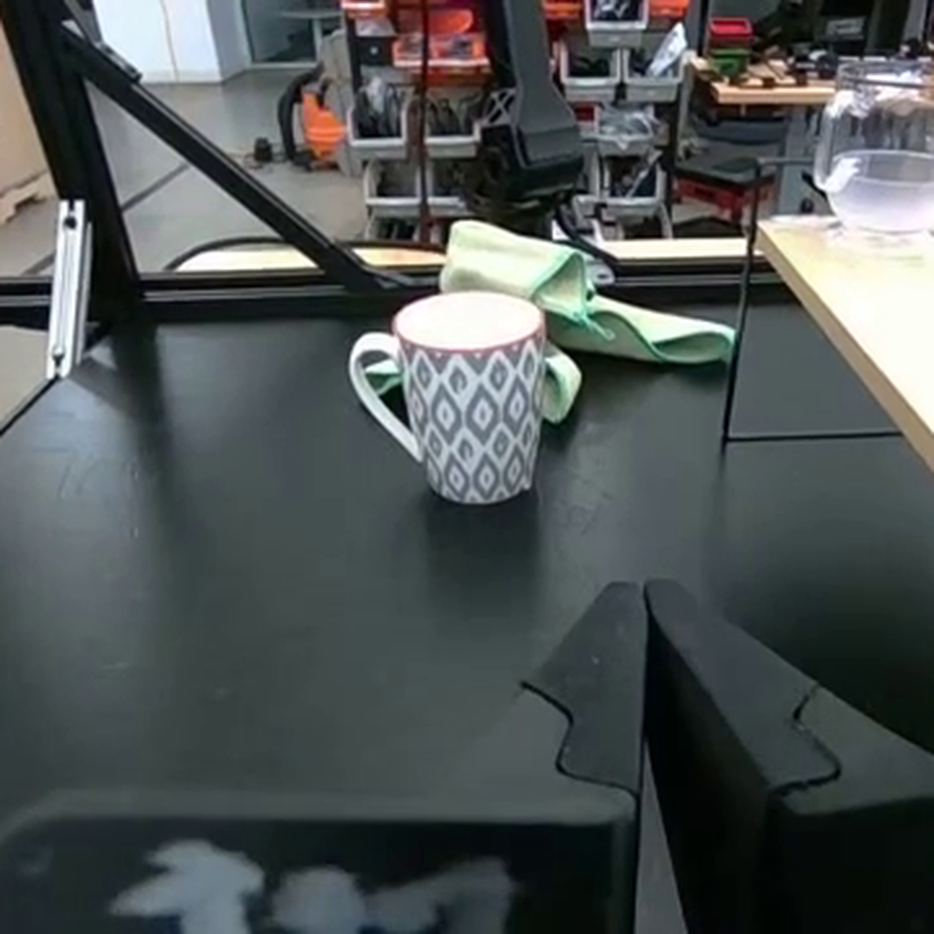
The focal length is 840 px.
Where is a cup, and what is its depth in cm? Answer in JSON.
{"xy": [463, 341], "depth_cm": 44.6}
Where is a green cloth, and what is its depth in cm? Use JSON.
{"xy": [509, 263], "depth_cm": 62.1}
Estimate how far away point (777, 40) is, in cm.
275.3
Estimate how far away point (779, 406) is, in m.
0.600
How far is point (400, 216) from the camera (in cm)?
238.6
